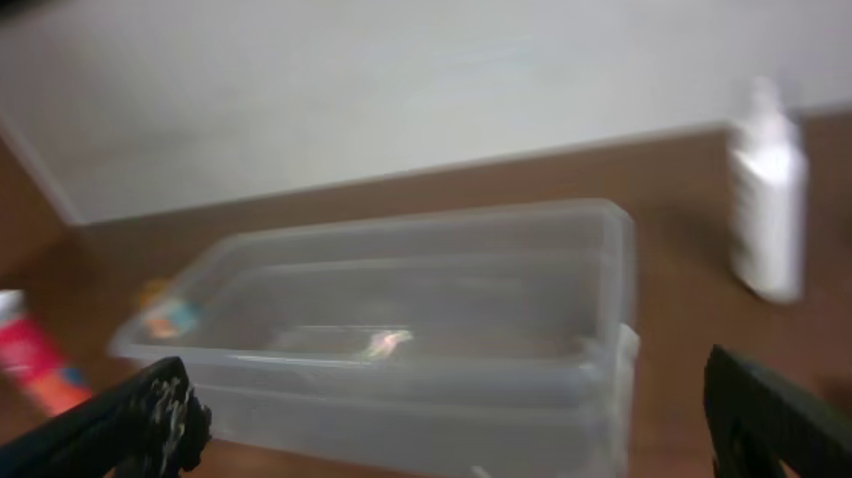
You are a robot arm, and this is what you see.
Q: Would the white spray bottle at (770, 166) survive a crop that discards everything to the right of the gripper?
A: No.
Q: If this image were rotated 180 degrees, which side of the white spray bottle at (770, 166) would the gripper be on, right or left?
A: Right.
